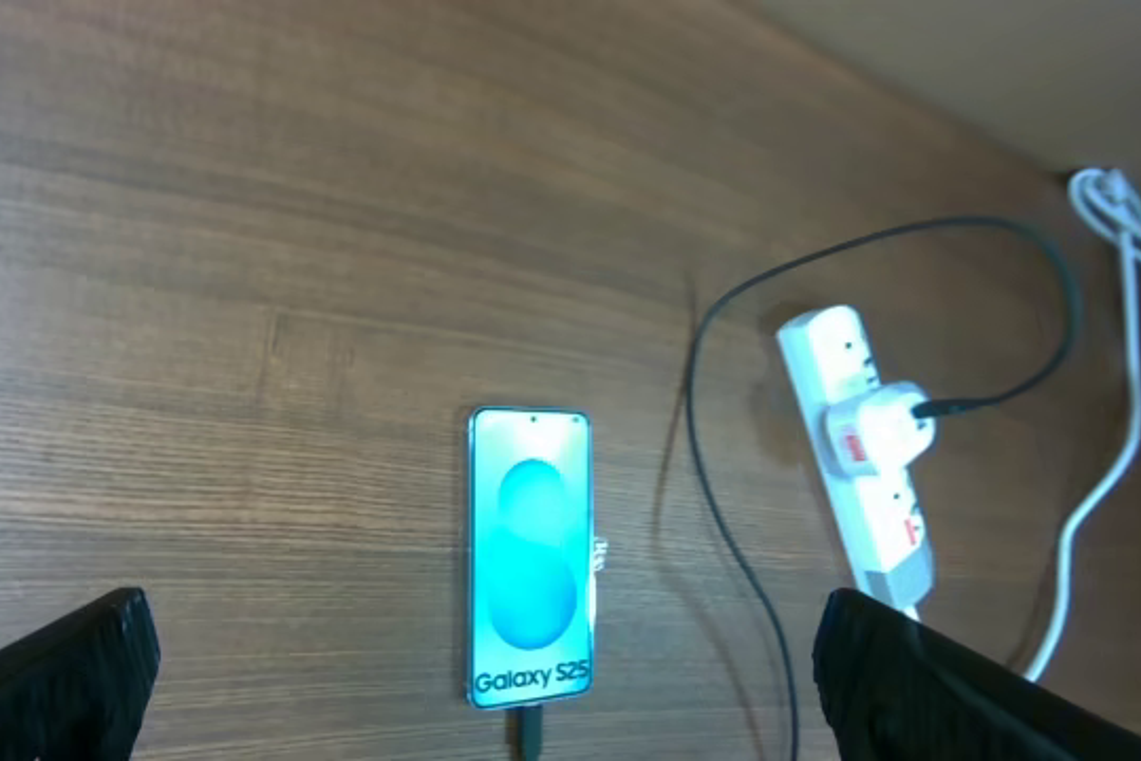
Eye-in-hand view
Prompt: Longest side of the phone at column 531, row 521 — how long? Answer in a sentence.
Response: In the real world, the longest dimension of the phone at column 531, row 521 is about 14.6 centimetres.

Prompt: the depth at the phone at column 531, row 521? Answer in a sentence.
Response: The range from the camera to the phone at column 531, row 521 is 35.2 centimetres.

